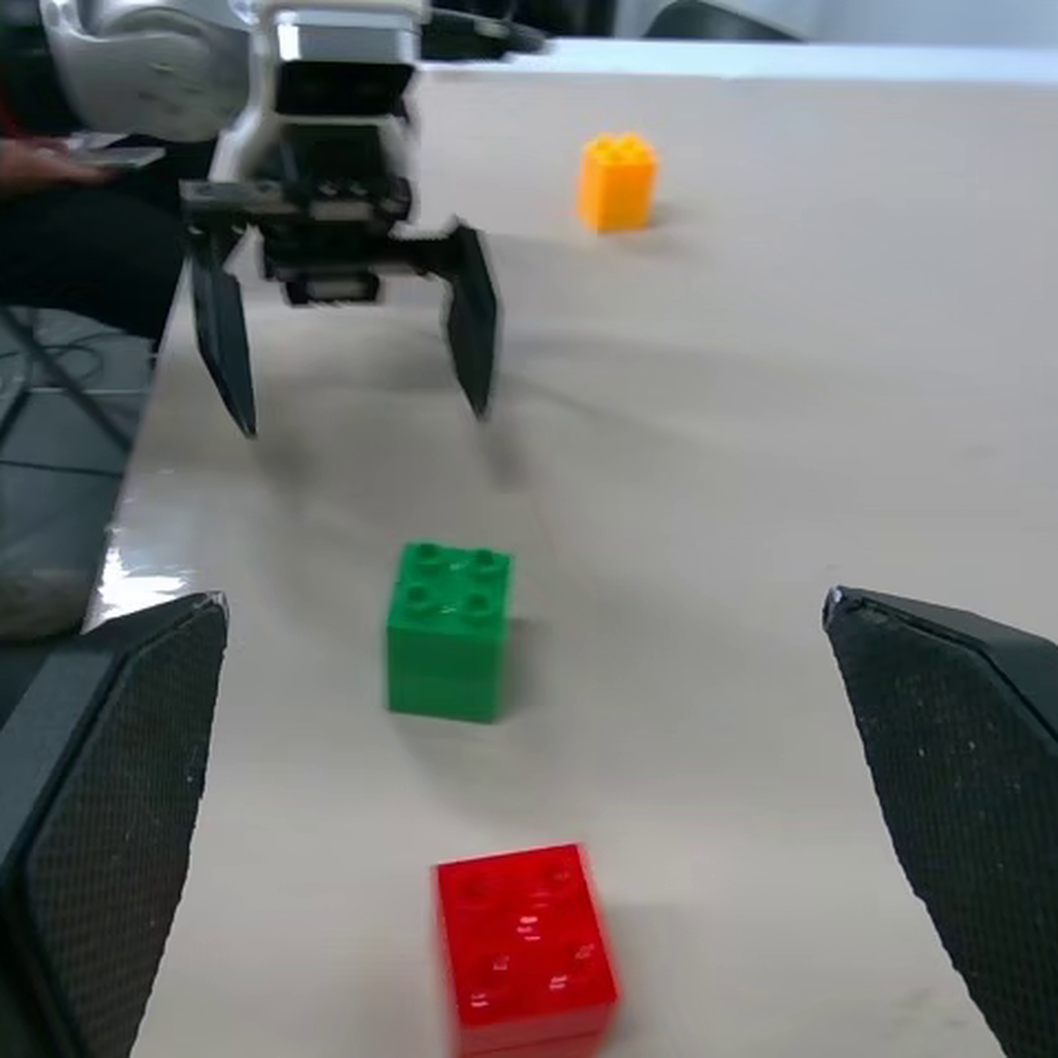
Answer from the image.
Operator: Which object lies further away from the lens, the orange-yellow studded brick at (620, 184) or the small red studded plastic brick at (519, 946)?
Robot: The orange-yellow studded brick
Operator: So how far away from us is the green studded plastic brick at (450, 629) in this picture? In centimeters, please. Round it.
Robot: 21cm
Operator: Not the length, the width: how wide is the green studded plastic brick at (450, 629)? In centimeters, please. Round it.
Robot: 3cm
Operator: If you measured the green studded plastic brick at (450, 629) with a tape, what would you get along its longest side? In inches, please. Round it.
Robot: 2in
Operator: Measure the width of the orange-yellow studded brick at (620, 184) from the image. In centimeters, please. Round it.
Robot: 4cm
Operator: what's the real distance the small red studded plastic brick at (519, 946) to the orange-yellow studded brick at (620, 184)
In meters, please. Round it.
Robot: 0.40m
